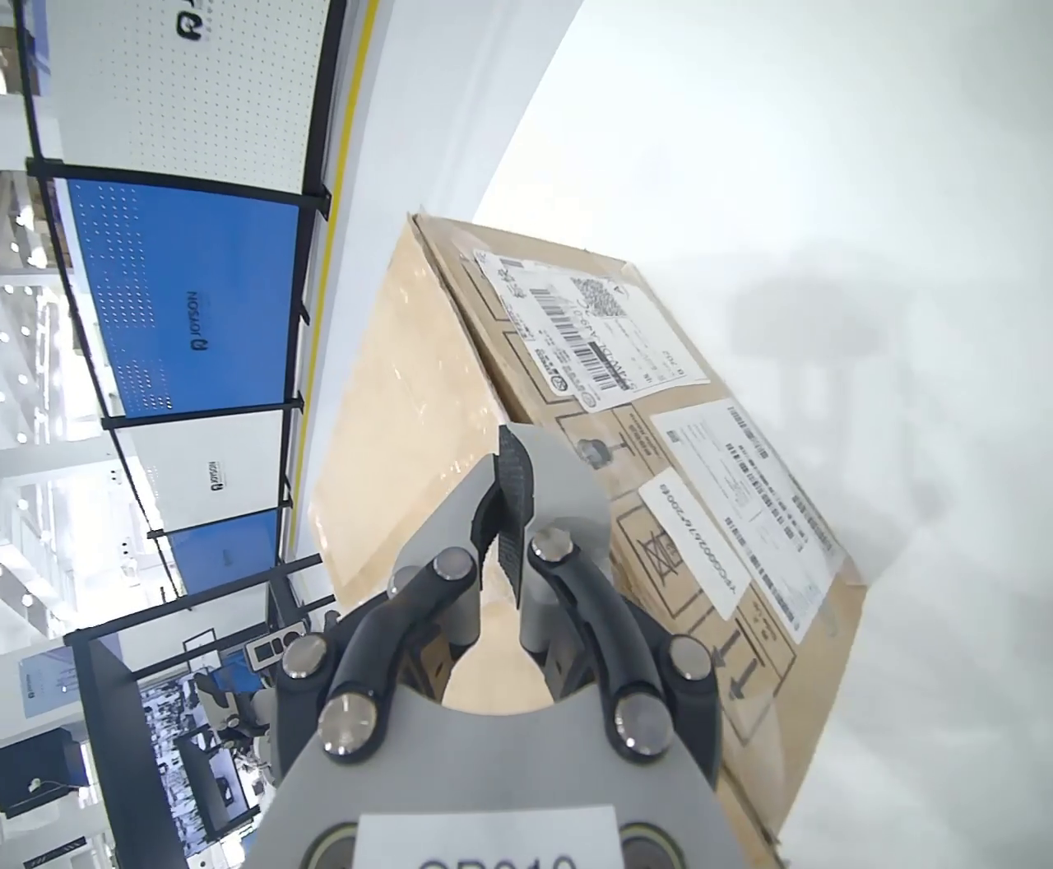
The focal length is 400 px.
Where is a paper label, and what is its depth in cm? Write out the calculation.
Location: (787, 547)
Opposite edges: (694, 405), (822, 601)
Size in pixels = sqrt((822 - 694)^2 + (601 - 405)^2) = 234 px
Physical size ≈ 10.4 cm
Distance from the camera = focal length * physical size / size in pixels = 400 * 10.4 / 234 = 17.8 cm
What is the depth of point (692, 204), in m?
0.227
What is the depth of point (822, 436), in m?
0.199
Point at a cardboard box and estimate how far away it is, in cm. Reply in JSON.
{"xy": [447, 360], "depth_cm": 17.1}
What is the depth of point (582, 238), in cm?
28.9
